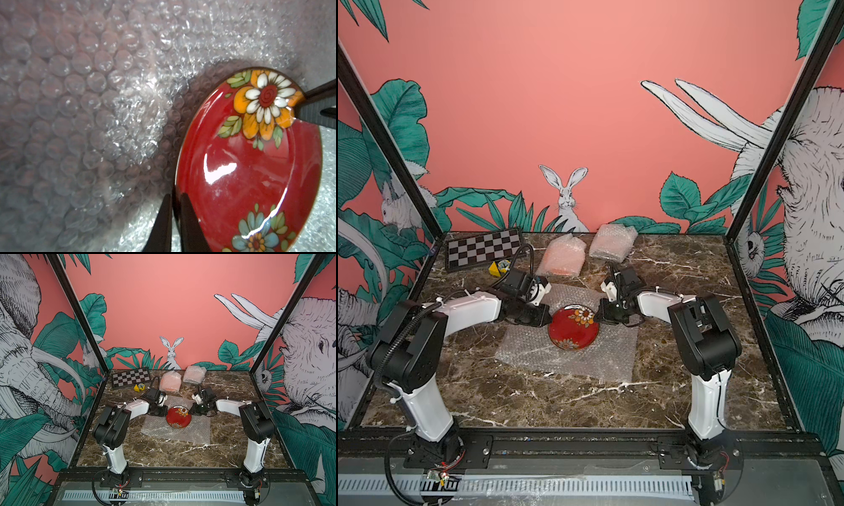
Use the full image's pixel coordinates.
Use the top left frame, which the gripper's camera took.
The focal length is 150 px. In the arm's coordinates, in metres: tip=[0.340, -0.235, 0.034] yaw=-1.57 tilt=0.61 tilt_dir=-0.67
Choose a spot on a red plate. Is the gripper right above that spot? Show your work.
Red plate: pixel (248, 172)
Spot straight below the gripper: (175, 201)
Gap right in the picture ≈ 0.074 m
Gap up in the picture ≈ 0.004 m
Picture right, in the arm's axes = (cos(yaw), sin(yaw)) = (cos(-1.57), sin(-1.57)) = (0.001, -1.000)
Picture up, in the arm's axes = (-sin(yaw), cos(yaw)) = (1.000, 0.001)
Move = gap right × picture right + gap up × picture up = 0.074 × (0.001, -1.000) + 0.004 × (1.000, 0.001) = (0.004, -0.074) m
New position = tip + move = (0.340, -0.235) + (0.004, -0.074) = (0.344, -0.309) m
Distance to move = √(0.004² + (-0.074)²) = 0.074 m
Lined up (within 0.02 m)? 0.074 ≥ 0.02, so no
